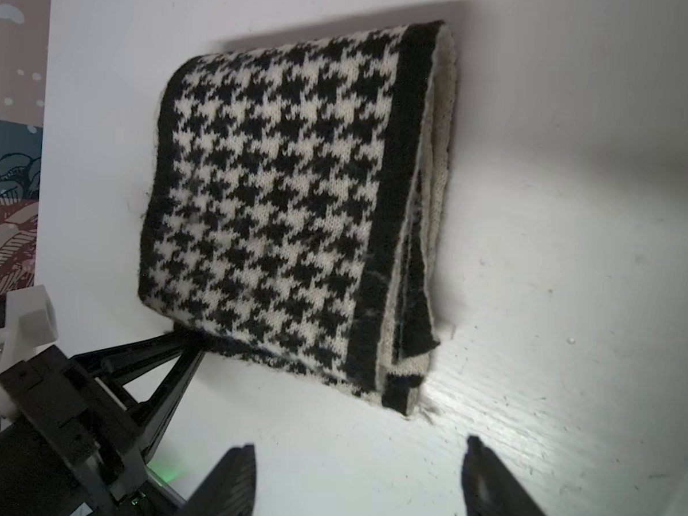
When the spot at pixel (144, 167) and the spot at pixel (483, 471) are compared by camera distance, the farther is the spot at pixel (144, 167).
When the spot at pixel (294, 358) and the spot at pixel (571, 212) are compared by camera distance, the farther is the spot at pixel (294, 358).
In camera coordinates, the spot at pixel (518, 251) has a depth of 20.1 cm.
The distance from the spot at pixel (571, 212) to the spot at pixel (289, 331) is 16.1 cm.
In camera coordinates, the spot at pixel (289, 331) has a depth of 22.5 cm.
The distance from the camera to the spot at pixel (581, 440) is 19.4 cm.
